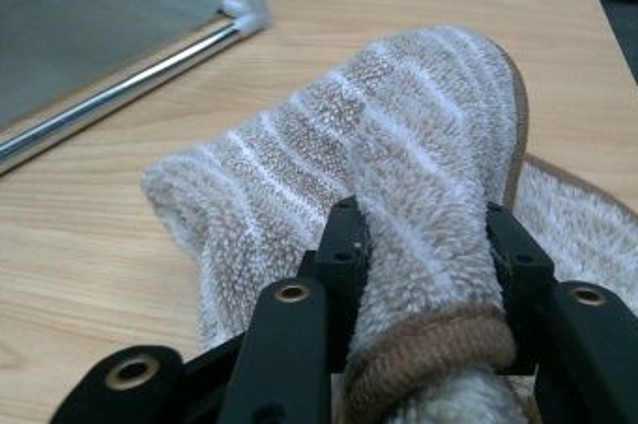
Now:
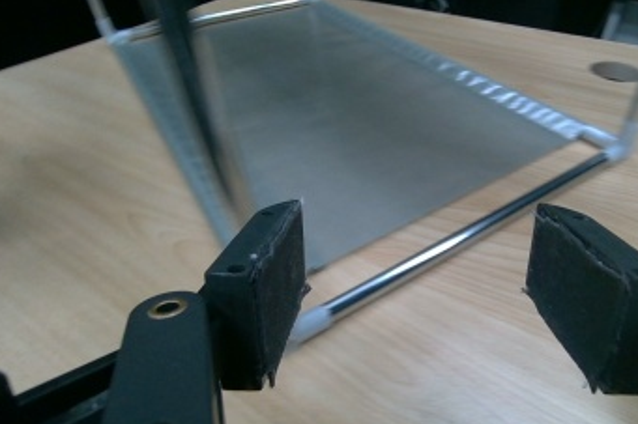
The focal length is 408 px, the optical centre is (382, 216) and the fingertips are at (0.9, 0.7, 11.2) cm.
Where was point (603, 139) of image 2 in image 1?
[238, 9]
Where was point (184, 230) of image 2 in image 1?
out of view
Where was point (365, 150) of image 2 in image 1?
out of view
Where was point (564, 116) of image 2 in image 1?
out of view
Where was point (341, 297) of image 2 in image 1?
out of view
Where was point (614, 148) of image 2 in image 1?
[246, 17]
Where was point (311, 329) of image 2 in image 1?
out of view
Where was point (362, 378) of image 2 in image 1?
out of view
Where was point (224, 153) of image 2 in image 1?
out of view
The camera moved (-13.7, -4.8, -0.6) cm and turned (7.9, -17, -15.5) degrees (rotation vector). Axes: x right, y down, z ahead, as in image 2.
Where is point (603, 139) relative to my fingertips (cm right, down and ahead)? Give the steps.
Same point in image 1: (238, 9)
Lens distortion: small
With the camera's turn undone = (238, 9) rotated by (-7.9, 17, 15.5) degrees = (415, 69)
Parallax in x = 415 - 603 = -188 px
Pixels from centre = 415 - 382 = 33 px
Depth = (focal length * move right - pixels from centre * move ahead) / parallax = (408 * (-13.7) - 33 * (-0.6)) / (-188) = (-5589.6 - (-19.8)) / (-188) = -5569.8 / (-188) = 29.6 cm
Right of the camera = (x - centre x) * depth / focal length = (603 - 382) * 29.6 / 408 = 16.0 cm
Down from the camera = (y - centre y) * depth / focal length = (139 - 216) * 29.6 / 408 = -5.6 cm
Offset = (right, down, depth) - fingertips = (16.0, -5.6, 29.6) - (0.9, 0.7, 11.2) = (15.1, -6.3, 18.4) cm
Between the fingers? no
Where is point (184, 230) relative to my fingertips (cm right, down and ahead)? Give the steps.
Same point in image 1: out of view, so can't triangulate
Depth: about 24.2 cm
Right of the camera = (x - centre x) * depth / focal length = (184 - 382) * 24.2 / 408 = -11.7 cm
Down from the camera = (y - centre y) * depth / focal length = (230 - 216) * 24.2 / 408 = 0.8 cm
Offset = (right, down, depth) - fingertips = (-11.7, 0.8, 24.2) - (0.9, 0.7, 11.2) = (-12.6, 0.1, 13.0) cm
Between the fingers? no
